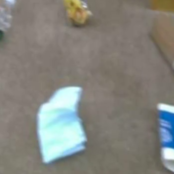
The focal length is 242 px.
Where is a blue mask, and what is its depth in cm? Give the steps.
Position in the image: (61, 124)
Opposite edges: (36, 127), (82, 122)
Size in pixels = sqrt((82 - 36)^2 + (127 - 122)^2) = 46 px
Real size: about 9.2 cm
Depth = focal length * real size / size in pixels = 242 * 9.2 / 46 = 48.4 cm
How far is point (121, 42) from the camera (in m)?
0.686
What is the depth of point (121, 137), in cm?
50.1
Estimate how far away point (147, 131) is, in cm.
50.9
